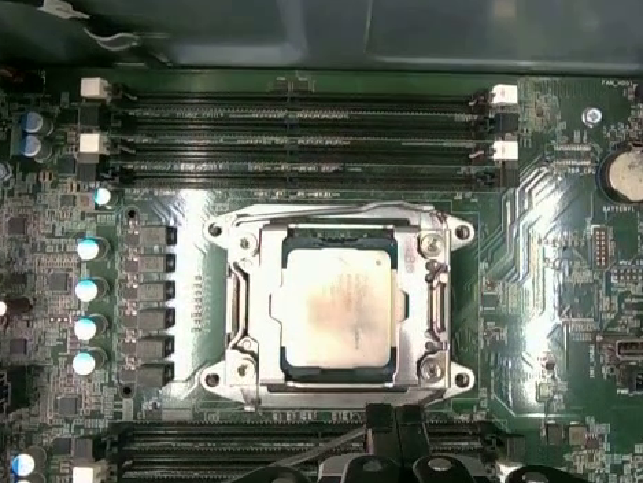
Question: The cpu cover located at (x=435, y=298): more than 10 in from the lens or not? Reply YES or NO.
Answer: NO.

Question: What's the camera's distance to the point at (x=185, y=389)? In inches, please. A rough figure will do. Answer in a sentence.
Answer: The depth of the point at (x=185, y=389) is 8 in.

Question: what is distance of the point at (x=88, y=430) to the camera
In inches, please. A rough figure will do. Answer in a sentence.
Answer: The depth of the point at (x=88, y=430) is 8 in.

Question: What depth would a depth sensor at the camera report for the point at (x=513, y=126)? In inches, please. A rough figure will do. Answer in a sentence.
Answer: The depth of the point at (x=513, y=126) is 8 in.

